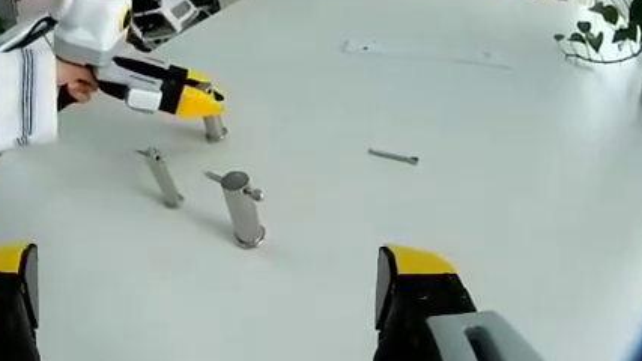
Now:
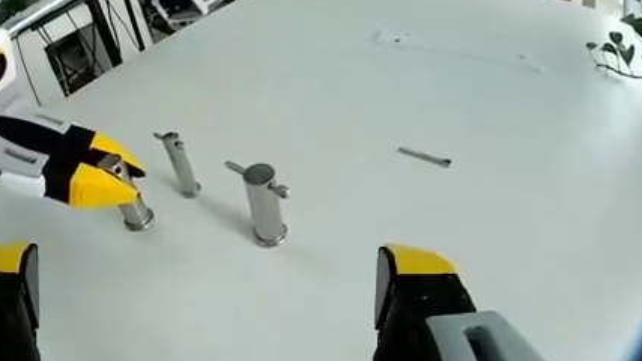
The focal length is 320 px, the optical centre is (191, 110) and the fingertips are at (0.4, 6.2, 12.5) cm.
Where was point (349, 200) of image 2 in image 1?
[323, 202]
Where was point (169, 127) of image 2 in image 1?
[149, 143]
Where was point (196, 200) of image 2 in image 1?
[179, 210]
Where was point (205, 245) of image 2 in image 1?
[189, 250]
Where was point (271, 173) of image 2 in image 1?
[246, 179]
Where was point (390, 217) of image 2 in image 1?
[364, 216]
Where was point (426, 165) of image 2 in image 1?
[396, 165]
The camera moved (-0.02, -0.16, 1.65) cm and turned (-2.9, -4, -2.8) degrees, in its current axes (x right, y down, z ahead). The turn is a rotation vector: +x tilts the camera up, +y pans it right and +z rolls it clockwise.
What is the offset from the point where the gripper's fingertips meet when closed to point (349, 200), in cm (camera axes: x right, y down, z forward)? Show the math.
In image 1: (323, 202)
Lens distortion: too large to triangulate
Estimated depth ≈ 22.0 cm
Right of the camera ≈ 12.2 cm
Down from the camera ≈ 7.0 cm
From the fingertips = (right, down, depth) - fingertips = (12.2, 7.0, 22.0) - (0.4, 6.2, 12.5) = (11.8, 0.8, 9.5) cm
Would closing now pinch that exact spot? no
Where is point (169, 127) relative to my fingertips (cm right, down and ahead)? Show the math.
In image 1: (149, 143)
Lens distortion: small
Corrected for the turn = (149, 143) rotated by (2.9, 4, 2.8) degrees = (171, 125)
Parallax in x = 171 - 169 = 2 px, too small to triangulate
Estimated depth ≈ 38.8 cm
Right of the camera = (x - centre x) · depth / focal length = (169 - 191) · 38.8 / 320 = -2.7 cm
Down from the camera = (y - centre y) · depth / focal length = (127 - 110) · 38.8 / 320 = 2.1 cm
From the fingertips = (right, down, depth) - fingertips = (-2.7, 2.1, 38.8) - (0.4, 6.2, 12.5) = (-3.1, -4.1, 26.3) cm
Would closing now pinch that exact spot? no
